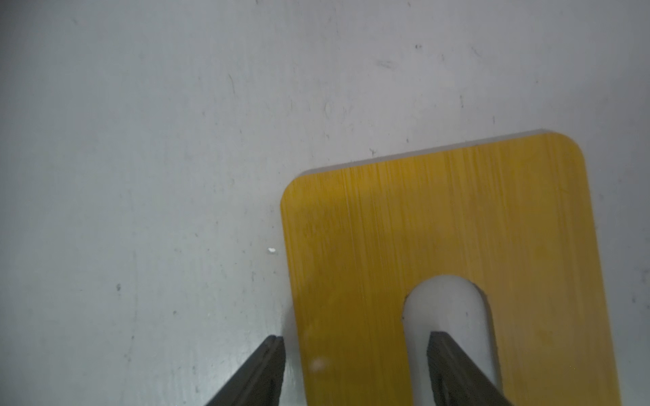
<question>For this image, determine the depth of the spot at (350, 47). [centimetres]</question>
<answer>10.0 cm</answer>
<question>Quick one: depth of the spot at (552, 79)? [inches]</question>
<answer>3.8 in</answer>
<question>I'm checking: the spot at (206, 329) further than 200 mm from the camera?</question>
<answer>no</answer>
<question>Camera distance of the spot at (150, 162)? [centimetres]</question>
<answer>10.3 cm</answer>
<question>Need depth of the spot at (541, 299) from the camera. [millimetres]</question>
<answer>92 mm</answer>
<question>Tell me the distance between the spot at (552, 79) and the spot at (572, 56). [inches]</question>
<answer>0.5 in</answer>
